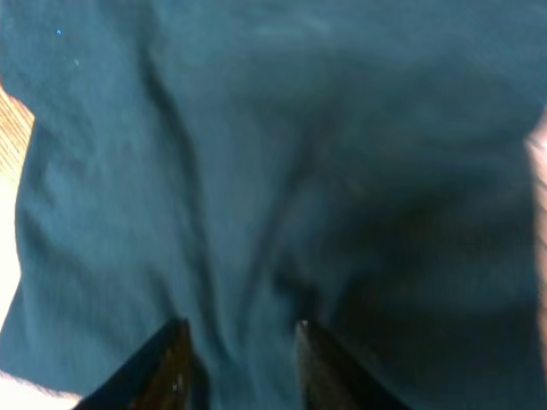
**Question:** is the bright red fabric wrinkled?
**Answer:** It's dark teal, not red, and yes, wrinkled.

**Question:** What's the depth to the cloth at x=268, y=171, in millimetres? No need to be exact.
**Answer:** 140

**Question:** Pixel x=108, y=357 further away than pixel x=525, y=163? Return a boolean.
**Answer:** True

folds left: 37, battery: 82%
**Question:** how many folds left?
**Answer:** 37 folds

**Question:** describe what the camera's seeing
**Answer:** A dark teal piece of fabric, possibly a garment, fills most of the view over a lighter surface, with two dark gripper fingers at the bottom edge.

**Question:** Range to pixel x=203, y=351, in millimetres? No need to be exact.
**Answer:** 150

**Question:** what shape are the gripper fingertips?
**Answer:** They're narrow and blunt-ended, angling in from the bottom edge.

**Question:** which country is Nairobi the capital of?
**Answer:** Kenya

